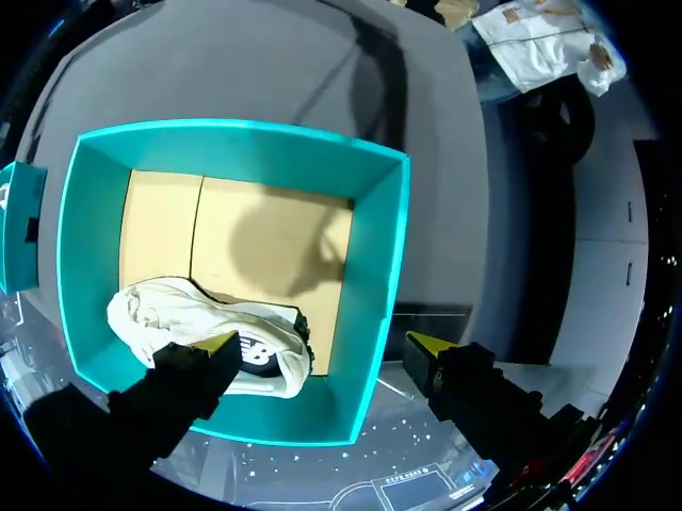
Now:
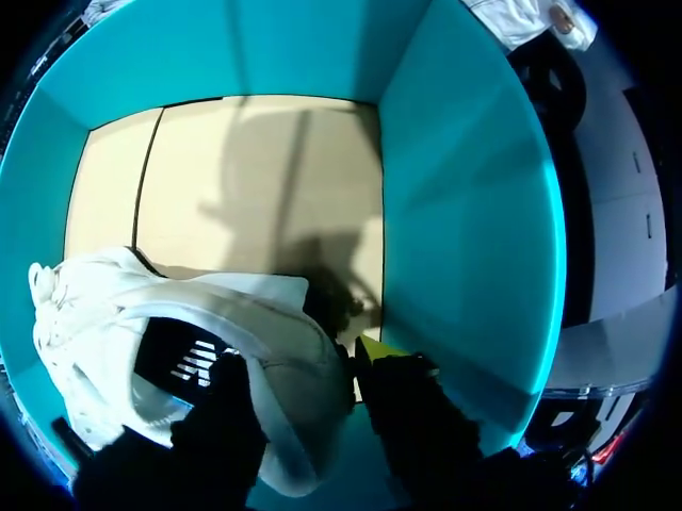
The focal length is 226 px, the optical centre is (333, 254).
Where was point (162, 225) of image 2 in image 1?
[211, 264]
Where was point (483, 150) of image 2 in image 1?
[373, 287]
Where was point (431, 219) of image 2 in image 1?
[355, 297]
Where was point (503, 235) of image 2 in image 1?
[368, 323]
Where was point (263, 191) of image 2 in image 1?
[276, 255]
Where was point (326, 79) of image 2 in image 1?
[321, 184]
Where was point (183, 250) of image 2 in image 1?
[226, 282]
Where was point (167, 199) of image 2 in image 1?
[214, 249]
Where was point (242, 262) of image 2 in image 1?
[261, 293]
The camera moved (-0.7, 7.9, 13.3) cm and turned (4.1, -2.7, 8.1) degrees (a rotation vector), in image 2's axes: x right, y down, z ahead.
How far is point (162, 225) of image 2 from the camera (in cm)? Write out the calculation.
Same point in image 1: (211, 264)
Lens distortion: too large to triangulate
Depth by eye: about 14.3 cm
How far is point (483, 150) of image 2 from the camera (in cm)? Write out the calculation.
Same point in image 1: (373, 287)
Lens distortion: too large to triangulate
Depth by eye: about 6.6 cm
